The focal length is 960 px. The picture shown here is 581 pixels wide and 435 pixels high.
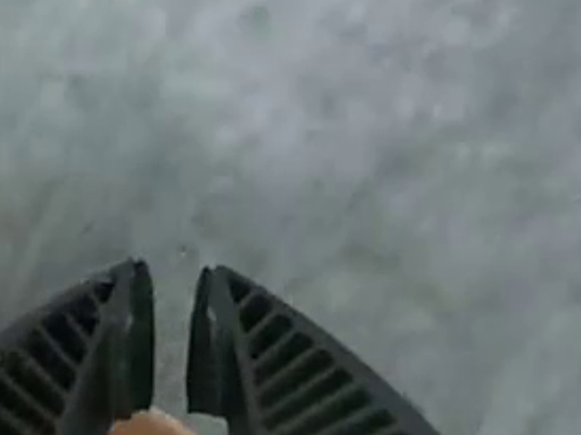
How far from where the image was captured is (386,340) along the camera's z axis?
0.20 meters

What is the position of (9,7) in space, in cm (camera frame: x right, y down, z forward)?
(-5.0, -3.8, 16.7)

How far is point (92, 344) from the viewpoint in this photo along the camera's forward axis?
11.4 centimetres

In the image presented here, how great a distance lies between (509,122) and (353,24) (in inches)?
1.56

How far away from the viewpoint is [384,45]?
19.3 cm

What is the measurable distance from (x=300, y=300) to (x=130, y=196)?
40 millimetres

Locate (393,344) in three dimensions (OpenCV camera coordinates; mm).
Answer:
(20, 25, 198)

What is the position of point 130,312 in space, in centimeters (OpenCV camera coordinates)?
(-2.0, 1.2, 12.1)

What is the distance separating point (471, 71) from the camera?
0.656 feet

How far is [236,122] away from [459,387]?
7.1cm

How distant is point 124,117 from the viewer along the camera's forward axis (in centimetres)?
17.4

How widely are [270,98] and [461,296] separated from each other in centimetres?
5.7

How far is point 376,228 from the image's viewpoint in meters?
0.19

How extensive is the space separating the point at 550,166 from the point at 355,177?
0.144 feet

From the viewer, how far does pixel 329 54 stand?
7.45 inches

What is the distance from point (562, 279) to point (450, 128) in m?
0.04

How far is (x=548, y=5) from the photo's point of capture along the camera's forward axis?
205 mm

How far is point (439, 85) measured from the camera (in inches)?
7.78
